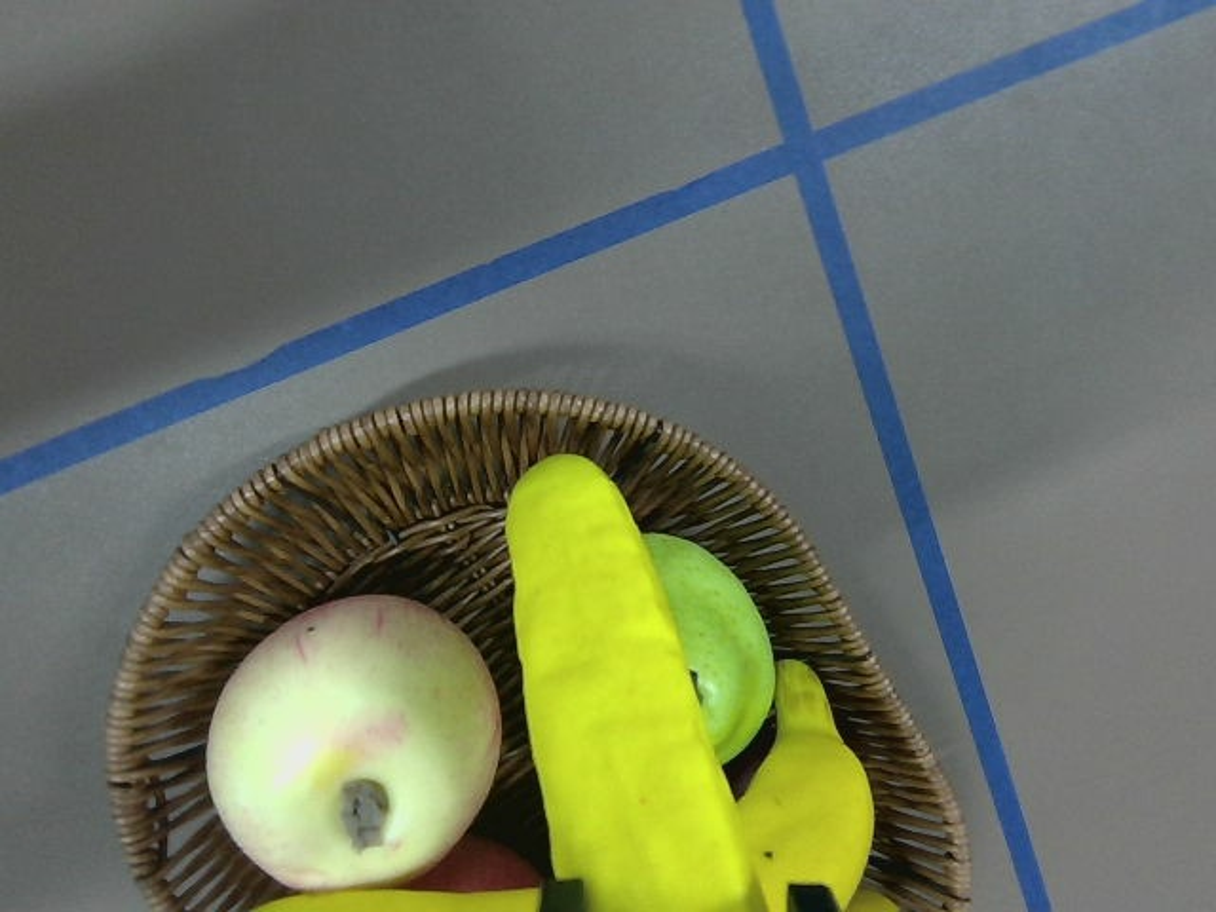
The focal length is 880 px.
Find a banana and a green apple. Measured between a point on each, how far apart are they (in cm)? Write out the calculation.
Banana: at (808, 802), depth ≈ 24.3 cm
Green apple: at (728, 650), depth ≈ 25.4 cm
Difference across the image ≈ 4.5 cm
Depth difference = 25.4 - 24.3 = 1.1 cm
Total distance = √(difference across the image² + depth difference²) = √(4.5² + 1.1²) = 4.6 cm
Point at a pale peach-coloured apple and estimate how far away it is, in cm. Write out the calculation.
Pixel: (356, 740)
Edges: (207, 755), (500, 728)
Size in pixels = √((500 - 207)² + (755 - 728)²) = 294 px
Real size ≈ 8.0 cm
Depth = focal length × real size / size in pixels = 880 × 8.0 / 294 = 23.9 cm
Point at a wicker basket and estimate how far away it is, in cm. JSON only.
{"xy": [386, 504], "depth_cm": 27.7}
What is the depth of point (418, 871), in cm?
24.0
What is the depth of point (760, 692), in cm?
26.2
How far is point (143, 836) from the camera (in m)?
0.26
